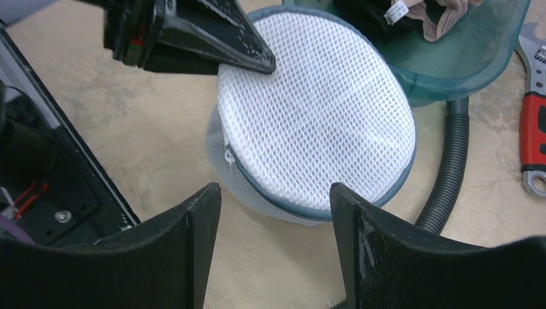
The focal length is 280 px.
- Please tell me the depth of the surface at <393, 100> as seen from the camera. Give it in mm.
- The depth is 224 mm.
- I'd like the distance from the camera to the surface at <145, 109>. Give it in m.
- It's roughly 0.359 m from the lens.
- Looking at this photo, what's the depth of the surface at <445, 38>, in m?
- It's 0.386 m away.
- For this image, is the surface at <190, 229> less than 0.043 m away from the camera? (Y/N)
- N.
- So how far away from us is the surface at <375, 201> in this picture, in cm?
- The depth is 20.0 cm.
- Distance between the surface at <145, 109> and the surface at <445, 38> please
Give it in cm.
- 41.8 cm or so.
